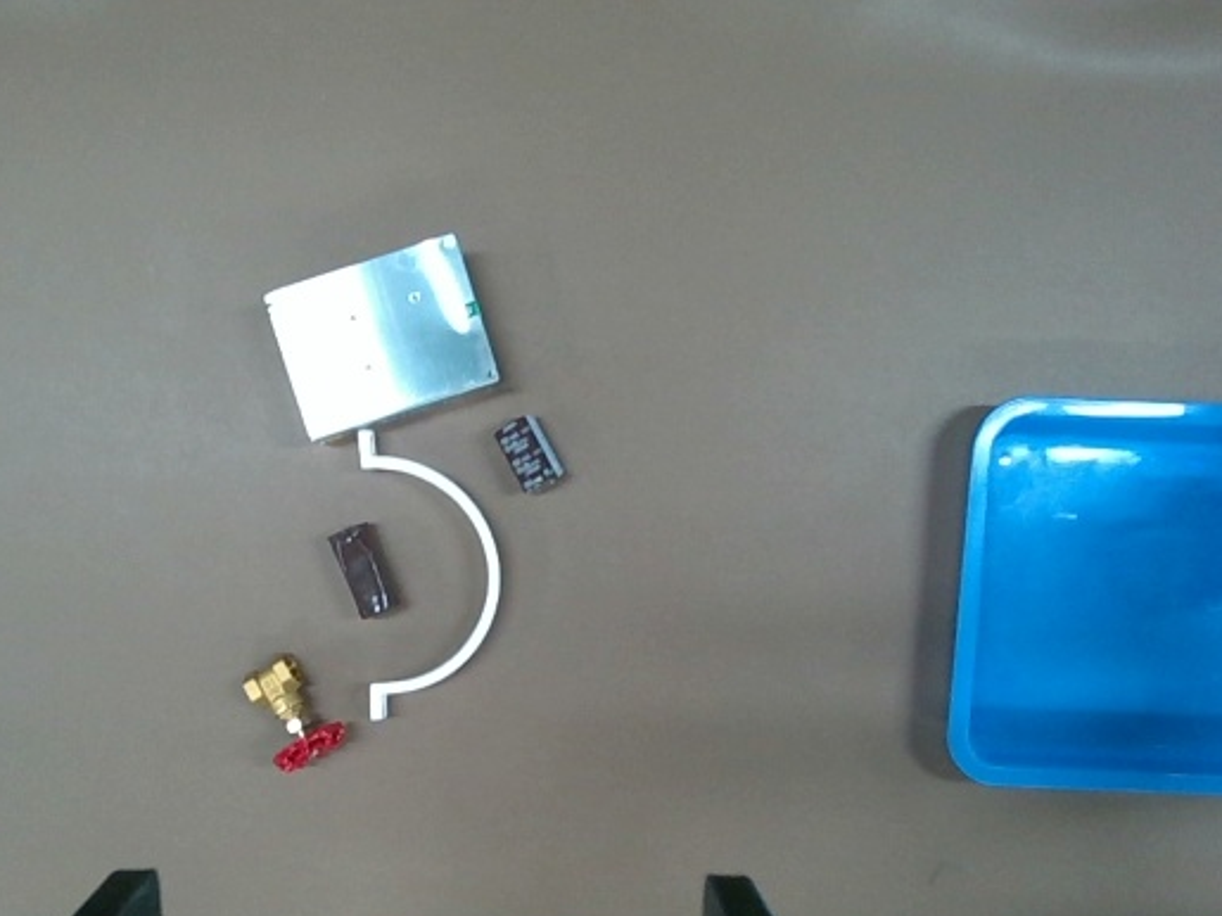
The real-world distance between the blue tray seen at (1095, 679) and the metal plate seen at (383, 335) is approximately 552mm.
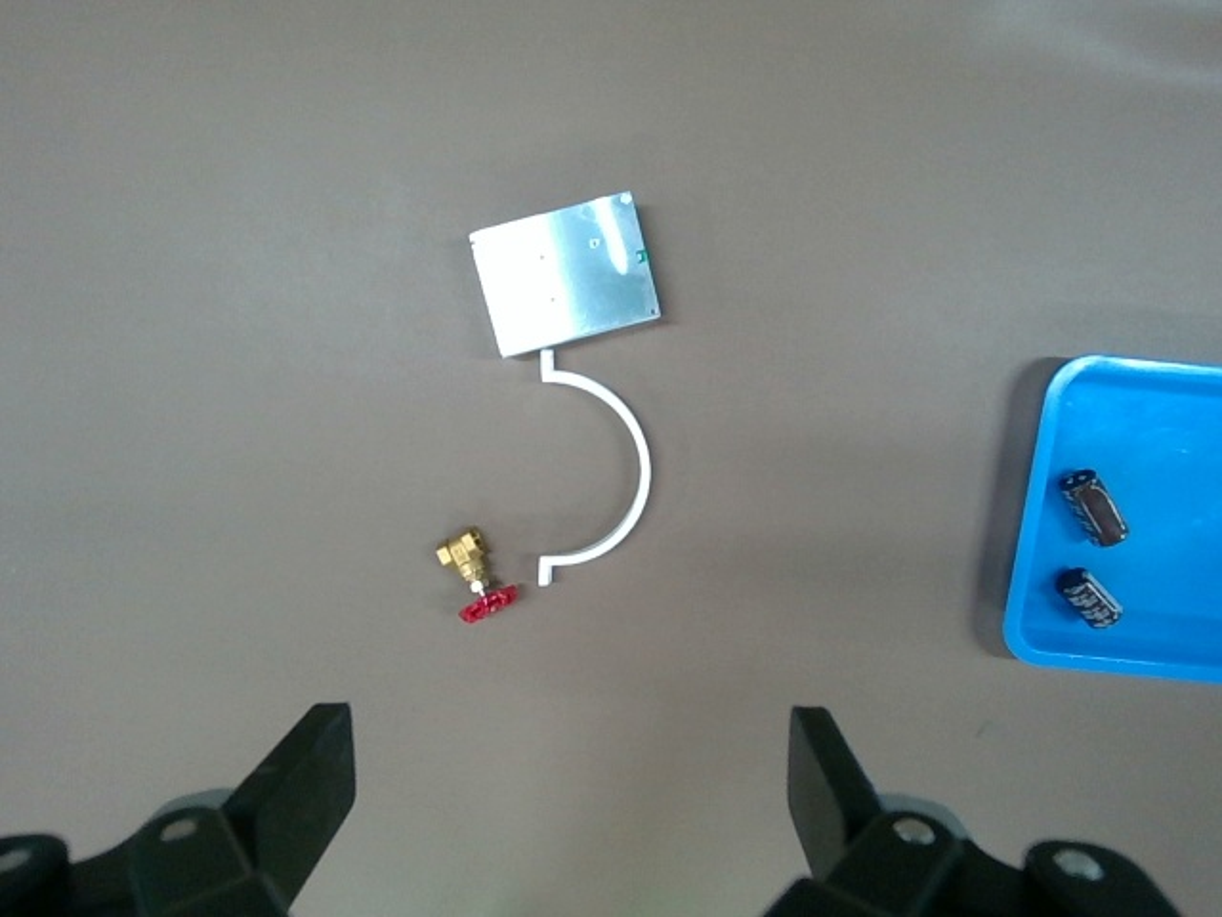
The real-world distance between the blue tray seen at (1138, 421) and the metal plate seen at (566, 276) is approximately 498mm.
